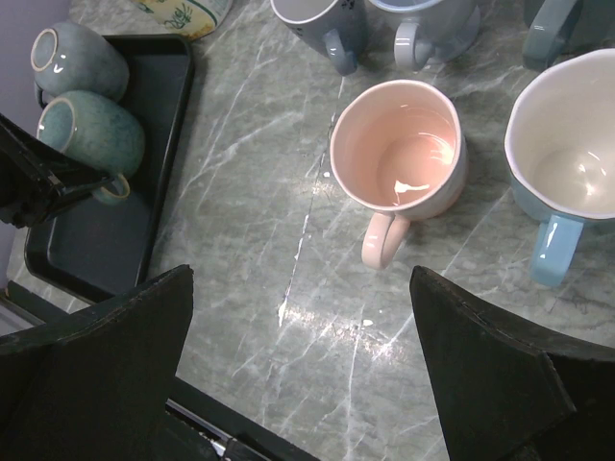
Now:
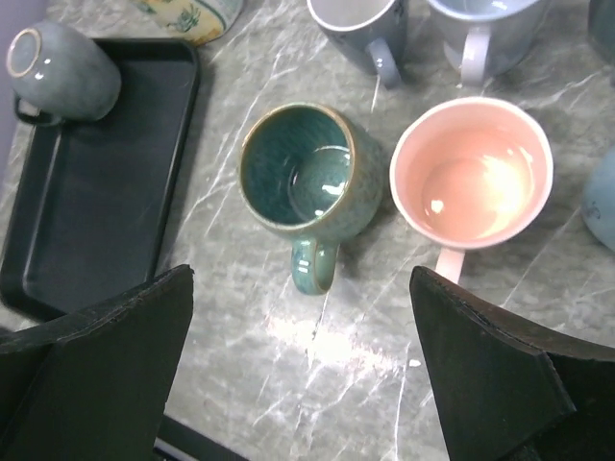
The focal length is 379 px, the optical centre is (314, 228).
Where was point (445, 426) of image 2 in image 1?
on the gripper
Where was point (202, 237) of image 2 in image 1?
[193, 212]
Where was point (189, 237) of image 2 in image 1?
[183, 212]
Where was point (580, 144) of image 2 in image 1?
hidden
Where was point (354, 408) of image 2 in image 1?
[315, 362]
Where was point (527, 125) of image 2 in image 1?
[443, 103]
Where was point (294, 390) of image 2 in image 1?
[266, 346]
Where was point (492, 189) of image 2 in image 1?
[439, 165]
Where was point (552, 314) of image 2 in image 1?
[487, 278]
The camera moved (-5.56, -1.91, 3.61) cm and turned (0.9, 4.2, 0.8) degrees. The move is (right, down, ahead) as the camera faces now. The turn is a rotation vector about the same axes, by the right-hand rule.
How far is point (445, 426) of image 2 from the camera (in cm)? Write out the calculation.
Same point in image 1: it moves with the camera, so can't triangulate
Depth by eye: about 11.1 cm
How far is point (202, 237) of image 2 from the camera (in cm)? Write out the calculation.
Same point in image 1: (193, 212)
Lens distortion: small
Without the rotation = (193, 212) rotated by (-0.9, -4.2, -0.8) degrees = (161, 220)
Shift in x = 161 - 202 = -41 px
Pixels from centre = 161 - 314 = -153 px
Depth = (focal length * move right - pixels from centre * move ahead) / shift = (379 * (-5.56) - (-153) * 3.61) / (-41) = (-2107.24 - (-552.33)) / (-41) = -1554.91 / (-41) = 37.9 cm
